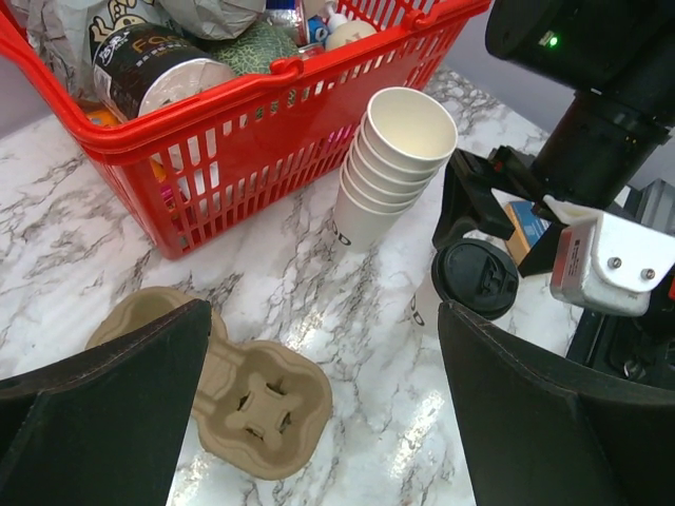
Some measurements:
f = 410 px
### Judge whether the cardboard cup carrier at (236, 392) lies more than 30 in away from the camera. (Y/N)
N

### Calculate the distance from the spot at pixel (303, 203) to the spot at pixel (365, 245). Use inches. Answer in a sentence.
The Euclidean distance from the spot at pixel (303, 203) to the spot at pixel (365, 245) measures 4.1 in.

